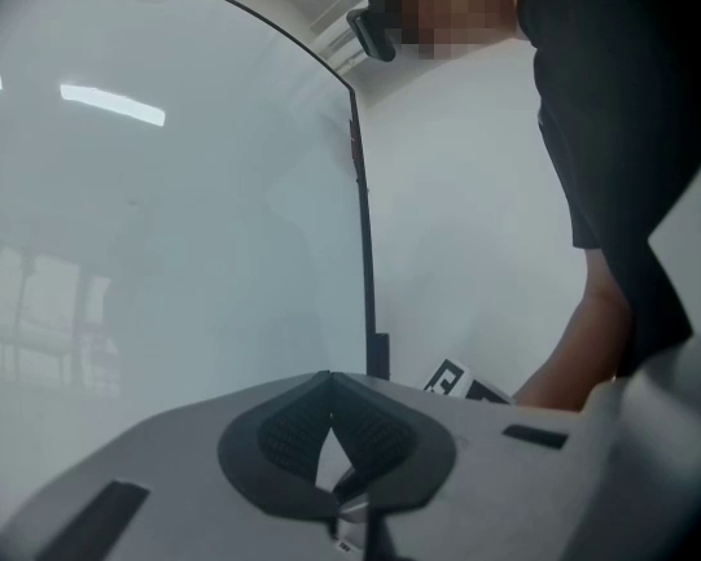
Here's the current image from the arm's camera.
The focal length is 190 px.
Comparing how far the spot at pixel x=165, y=215 and the spot at pixel x=281, y=148 are from the camera, the farther is the spot at pixel x=281, y=148.
The spot at pixel x=412, y=214 and the spot at pixel x=367, y=220 differ in depth, and the closer of them is the spot at pixel x=367, y=220.
From the camera's viewpoint, the farther of the spot at pixel x=459, y=274 and the spot at pixel x=394, y=403 is the spot at pixel x=459, y=274.
Looking through the camera, the spot at pixel x=257, y=211 is about 6.6 inches away.
The straight-line distance between the spot at pixel x=412, y=214 and the spot at pixel x=165, y=215 is 34.7 inches.
